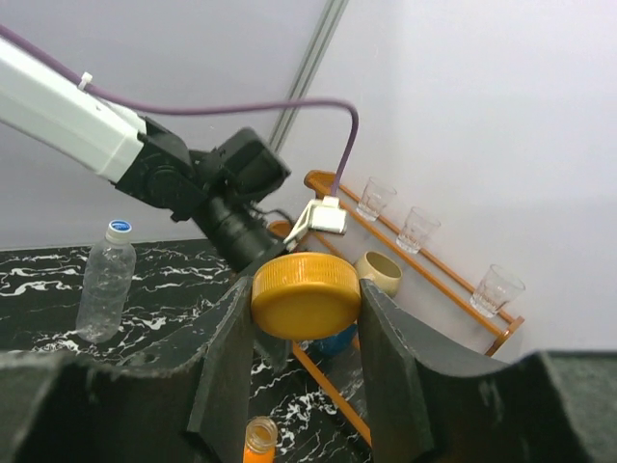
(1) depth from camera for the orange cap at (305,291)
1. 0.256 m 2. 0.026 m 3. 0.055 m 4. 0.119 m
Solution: 4. 0.119 m
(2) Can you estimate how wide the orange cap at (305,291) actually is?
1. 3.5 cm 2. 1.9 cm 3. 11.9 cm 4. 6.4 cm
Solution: 1. 3.5 cm
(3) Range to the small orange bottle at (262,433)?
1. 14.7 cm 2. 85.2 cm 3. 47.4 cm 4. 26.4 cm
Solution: 3. 47.4 cm
